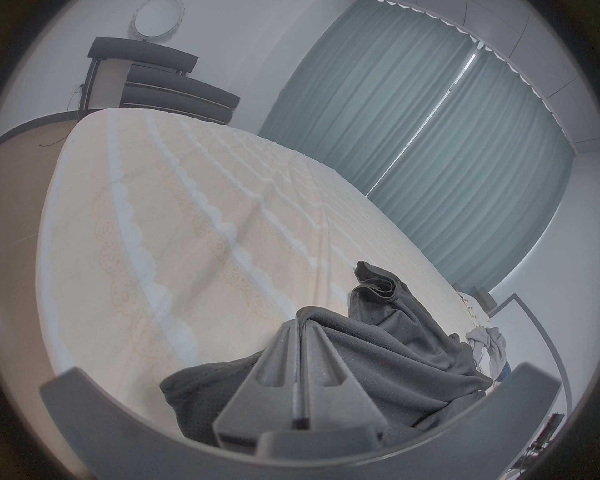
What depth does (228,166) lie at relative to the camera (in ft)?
0.807

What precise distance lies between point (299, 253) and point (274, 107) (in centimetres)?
232.0

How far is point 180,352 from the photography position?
0.211ft

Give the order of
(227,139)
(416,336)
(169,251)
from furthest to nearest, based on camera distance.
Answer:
1. (227,139)
2. (416,336)
3. (169,251)

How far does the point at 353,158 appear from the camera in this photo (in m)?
1.464

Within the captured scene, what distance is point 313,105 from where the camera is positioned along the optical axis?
1493 mm

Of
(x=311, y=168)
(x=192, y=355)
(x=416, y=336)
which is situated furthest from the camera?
(x=311, y=168)

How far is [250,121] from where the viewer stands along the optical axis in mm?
1724

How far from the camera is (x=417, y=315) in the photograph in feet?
0.719

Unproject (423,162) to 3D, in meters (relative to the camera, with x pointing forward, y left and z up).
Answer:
(1.155, -1.118, 0.697)

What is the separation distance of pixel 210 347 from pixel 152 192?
148 mm

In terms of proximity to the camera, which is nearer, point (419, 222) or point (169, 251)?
point (169, 251)

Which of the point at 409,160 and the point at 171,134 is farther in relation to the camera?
the point at 409,160

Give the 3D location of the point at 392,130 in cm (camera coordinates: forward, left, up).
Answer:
(120.8, -86.5, 102.4)

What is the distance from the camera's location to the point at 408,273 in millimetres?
399

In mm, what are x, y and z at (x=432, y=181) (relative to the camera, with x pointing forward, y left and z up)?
(1158, -1196, 530)

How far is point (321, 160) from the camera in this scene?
163.2 centimetres

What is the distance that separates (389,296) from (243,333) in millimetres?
172

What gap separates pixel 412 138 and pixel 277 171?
60.71 inches

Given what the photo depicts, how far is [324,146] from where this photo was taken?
157.4 cm

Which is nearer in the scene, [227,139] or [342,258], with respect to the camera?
[342,258]

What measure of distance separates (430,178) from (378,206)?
561 mm

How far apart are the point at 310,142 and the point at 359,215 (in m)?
1.506
